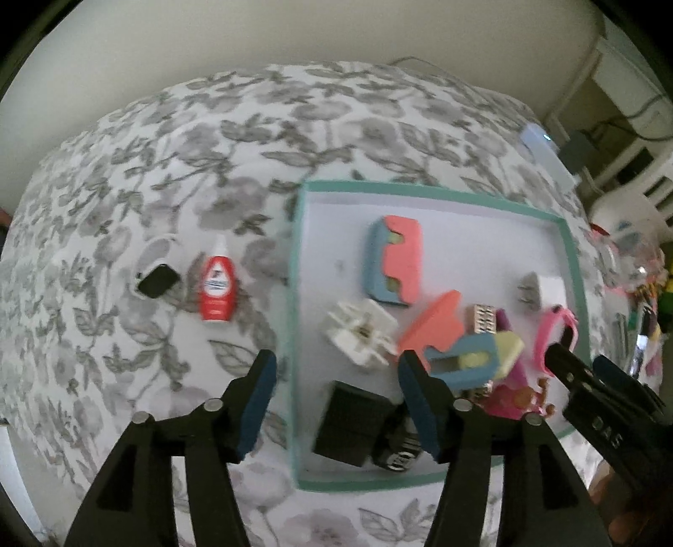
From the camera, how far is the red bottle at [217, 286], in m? Relative to the camera, the red bottle at [217, 286] sits at a depth of 0.185m.
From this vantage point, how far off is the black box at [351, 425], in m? The camera sees the black box at [351, 425] at a depth of 0.150m.
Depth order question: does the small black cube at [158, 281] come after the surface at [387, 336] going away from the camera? yes
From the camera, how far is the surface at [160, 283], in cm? The camera sees the surface at [160, 283] at a depth of 18.7cm.
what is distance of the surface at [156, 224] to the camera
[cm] The z-distance from the camera to the surface at [156, 224] is 21.8cm.
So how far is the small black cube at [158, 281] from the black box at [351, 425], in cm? Straight-line distance, the small black cube at [158, 281] to the black box at [351, 425]: 19.1cm.
